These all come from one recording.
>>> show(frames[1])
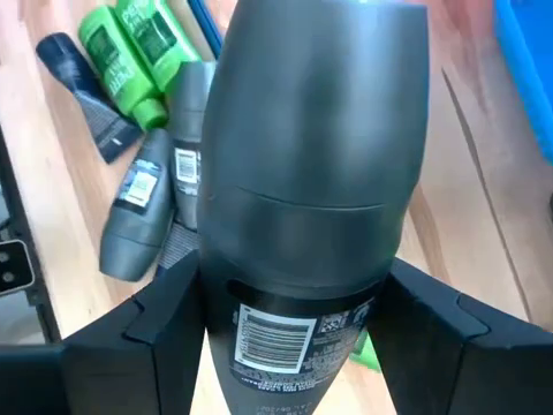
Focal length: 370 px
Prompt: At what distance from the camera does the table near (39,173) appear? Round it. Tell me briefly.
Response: Maybe 0.33 m.

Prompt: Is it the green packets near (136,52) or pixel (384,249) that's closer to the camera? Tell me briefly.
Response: Pixel (384,249) is closest.

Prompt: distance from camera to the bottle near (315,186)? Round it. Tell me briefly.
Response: The bottle near (315,186) sits about 0.06 m away.

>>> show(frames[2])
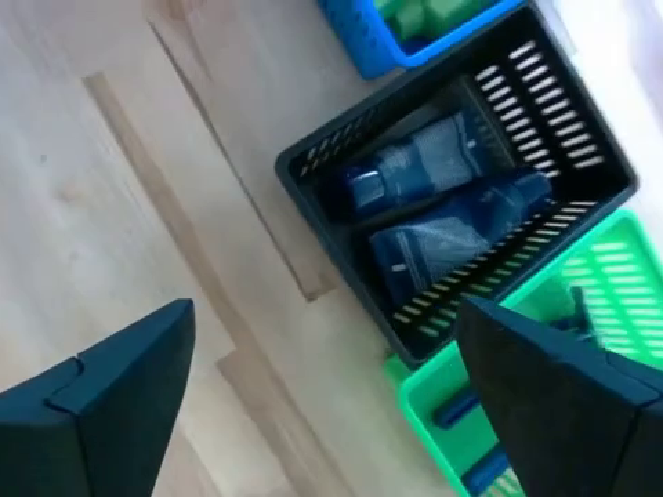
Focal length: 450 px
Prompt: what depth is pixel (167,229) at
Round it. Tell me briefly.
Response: 0.22 m.

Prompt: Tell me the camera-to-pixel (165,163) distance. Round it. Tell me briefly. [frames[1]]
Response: Looks like 0.27 m.

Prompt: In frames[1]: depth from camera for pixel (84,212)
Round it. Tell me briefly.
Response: 0.32 m or so.

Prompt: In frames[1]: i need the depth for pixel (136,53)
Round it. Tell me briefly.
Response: It's roughly 0.27 m from the lens.

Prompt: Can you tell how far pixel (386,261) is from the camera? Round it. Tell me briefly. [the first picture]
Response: Around 0.08 m.

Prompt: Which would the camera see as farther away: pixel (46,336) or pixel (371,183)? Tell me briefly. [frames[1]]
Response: Pixel (46,336) is further away.

